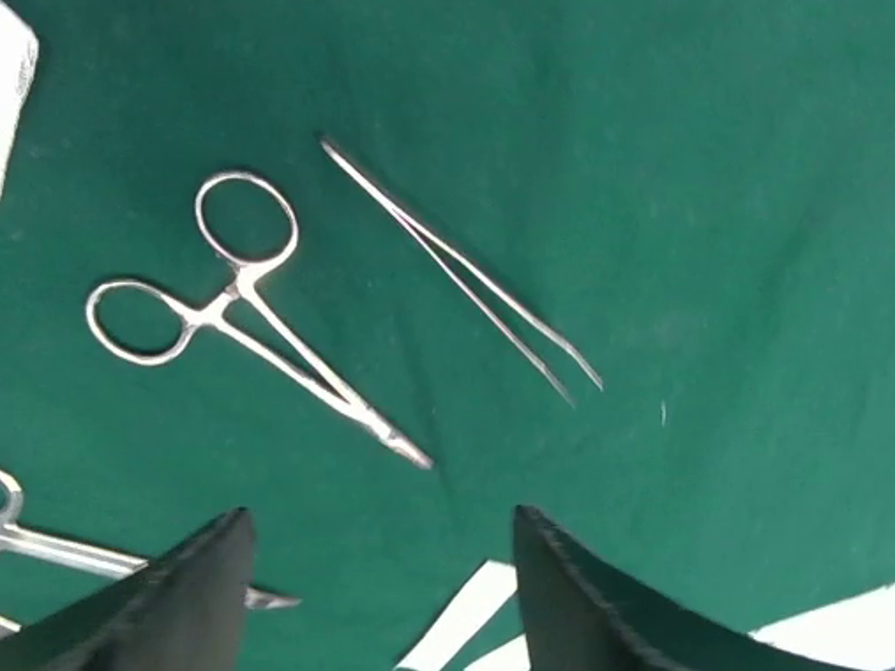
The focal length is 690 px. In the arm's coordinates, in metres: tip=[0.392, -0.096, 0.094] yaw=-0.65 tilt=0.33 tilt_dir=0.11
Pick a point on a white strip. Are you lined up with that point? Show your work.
White strip: at (489, 588)
Spot straight below the gripper: (330, 344)
Offset right in the picture ≈ 0.061 m
Offset up in the picture ≈ -0.127 m
Picture right, in the arm's axes = (cos(yaw), sin(yaw)) = (cos(-0.65), sin(-0.65)) = (0.796, -0.605)
Picture up, in the arm's axes = (-sin(yaw), cos(yaw)) = (0.605, 0.796)
Move = offset right × picture right + offset up × picture up = 0.061 × (0.796, -0.605) + (-0.127) × (0.605, 0.796) = (-0.028, -0.138) m
Goal = tip + move = (0.392, -0.096) + (-0.028, -0.138) = (0.364, -0.234) m
Distance to move = √((-0.028)² + (-0.138)²) = 0.141 m
Lined up (within 0.02 m)? 0.141 ≥ 0.02, so no
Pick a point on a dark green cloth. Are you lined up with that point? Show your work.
Dark green cloth: at (714, 170)
Spot straight below the gripper: (330, 344)
Offset right in the picture ≈ 0.118 m
Offset up in the picture ≈ 0.046 m
Picture right, in the arm's axes = (cos(yaw), sin(yaw)) = (cos(-0.65), sin(-0.65)) = (0.796, -0.605)
Picture up, in the arm's axes = (-sin(yaw), cos(yaw)) = (0.605, 0.796)
Move = offset right × picture right + offset up × picture up = 0.118 × (0.796, -0.605) + 0.046 × (0.605, 0.796) = (0.122, -0.035) m
Goal = tip + move = (0.392, -0.096) + (0.122, -0.035) = (0.514, -0.131) m
Distance to move = √(0.122² + (-0.035)²) = 0.127 m
Lined up (within 0.02 m)? 0.127 ≥ 0.02, so no
